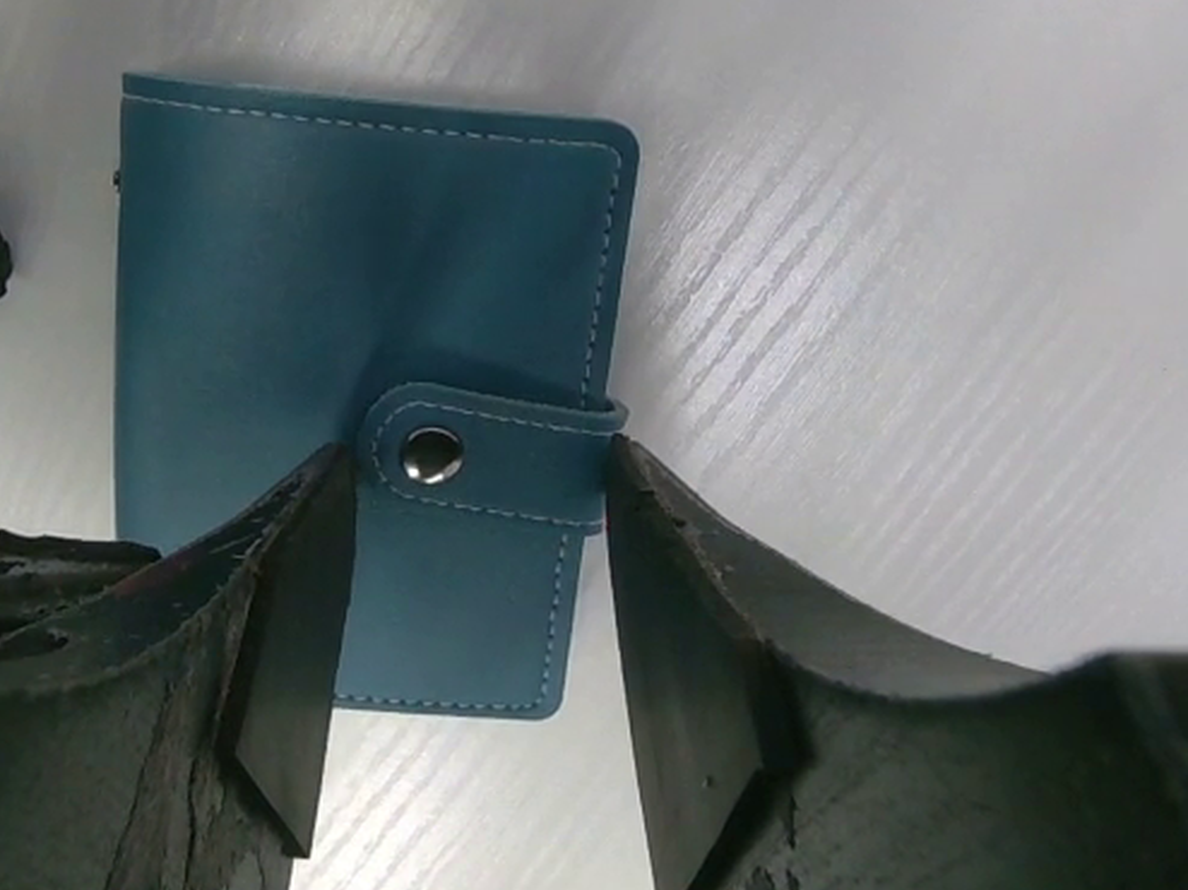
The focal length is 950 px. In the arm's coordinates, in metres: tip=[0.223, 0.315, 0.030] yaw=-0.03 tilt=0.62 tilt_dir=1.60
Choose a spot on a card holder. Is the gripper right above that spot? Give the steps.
Card holder: at (364, 280)
Spot straight below the gripper: (481, 460)
Gap right in the image ≈ -0.018 m
Gap up in the image ≈ 0.028 m
Image right, in the arm's axes = (cos(yaw), sin(yaw)) = (cos(-0.03), sin(-0.03)) = (1.000, -0.030)
Image up, in the arm's axes = (-sin(yaw), cos(yaw)) = (0.030, 1.000)
Move = gap right × image right + gap up × image up = -0.018 × (1.000, -0.030) + 0.028 × (0.030, 1.000) = (-0.017, 0.029) m
Target = tip + move = (0.223, 0.315) + (-0.017, 0.029) = (0.206, 0.344) m
Length of the move = √((-0.017)² + 0.029²) = 0.034 m
Lined up (within 0.02 m)? 0.034 ≥ 0.02, so no
